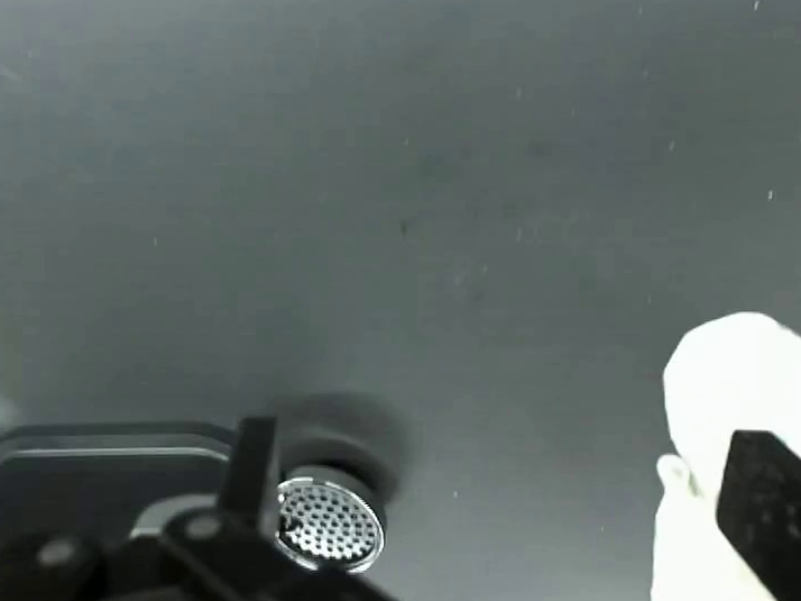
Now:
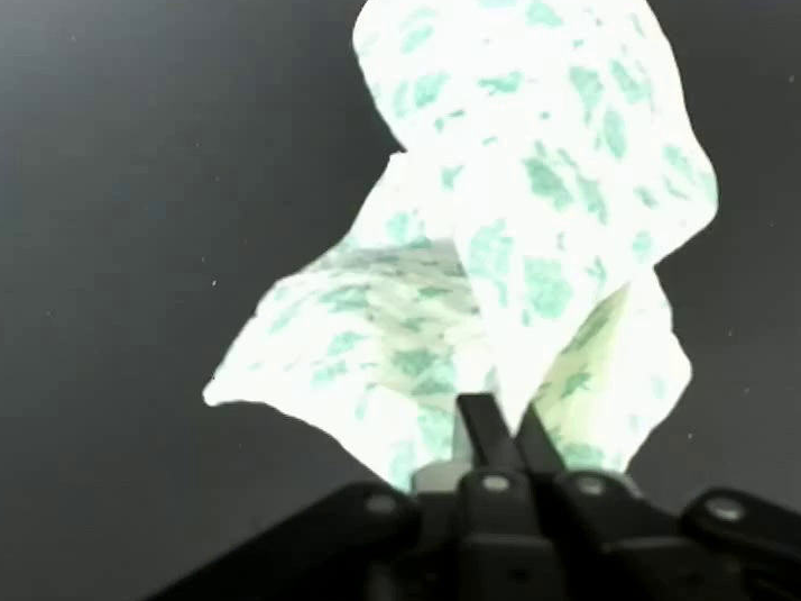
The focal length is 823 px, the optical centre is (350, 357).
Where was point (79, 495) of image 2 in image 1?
[233, 182]
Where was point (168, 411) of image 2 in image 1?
[341, 95]
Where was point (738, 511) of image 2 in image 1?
on the gripper
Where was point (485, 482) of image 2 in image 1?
on the gripper
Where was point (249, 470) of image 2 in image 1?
[408, 169]
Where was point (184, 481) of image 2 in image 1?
[341, 176]
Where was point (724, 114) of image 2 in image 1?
out of view
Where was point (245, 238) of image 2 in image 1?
out of view
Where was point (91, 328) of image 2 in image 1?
out of view
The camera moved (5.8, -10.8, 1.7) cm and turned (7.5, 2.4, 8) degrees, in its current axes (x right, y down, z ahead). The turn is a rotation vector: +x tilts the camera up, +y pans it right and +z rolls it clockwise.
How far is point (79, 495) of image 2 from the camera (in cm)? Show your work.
Same point in image 1: (233, 182)
Lens distortion: small
Corrected for the turn = (233, 182) rotated by (-7.5, -2.4, -8) degrees = (184, 311)
Disparity in y = 311 - 495 = -184 px
Pixels from centre = 311 - 357 = -46 px
Depth = (focal length · move down - pixels from centre · move ahead) / disparity = (823 · (-10.8) - (-46) · 1.7) / (-184) = (-8888.4 - (-78.2)) / (-184) = -8810.2 / (-184) = 47.9 cm
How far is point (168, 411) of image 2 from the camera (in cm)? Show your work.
Same point in image 1: (341, 95)
Lens distortion: small
Corrected for the turn = (341, 95) rotated by (-7.5, -2.4, -8) degrees = (279, 215)
Disparity in y = 215 - 411 = -196 px
Pixels from centre = 215 - 357 = -142 px
Depth = (focal length · move down - pixels from centre · move ahead) / disparity = (823 · (-10.8) - (-142) · 1.7) / (-196) = (-8888.4 - (-241.4)) / (-196) = -8647 / (-196) = 44.1 cm
